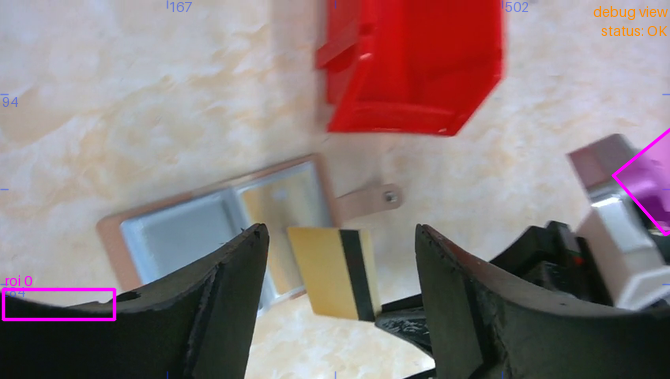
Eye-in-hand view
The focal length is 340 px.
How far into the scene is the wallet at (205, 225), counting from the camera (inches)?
9 inches
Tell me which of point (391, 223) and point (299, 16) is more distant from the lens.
point (391, 223)
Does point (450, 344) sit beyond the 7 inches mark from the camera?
no
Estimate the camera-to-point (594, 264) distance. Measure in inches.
7 inches
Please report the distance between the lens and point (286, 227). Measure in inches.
10 inches
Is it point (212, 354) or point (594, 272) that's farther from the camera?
point (594, 272)
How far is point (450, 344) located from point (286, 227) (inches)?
7 inches
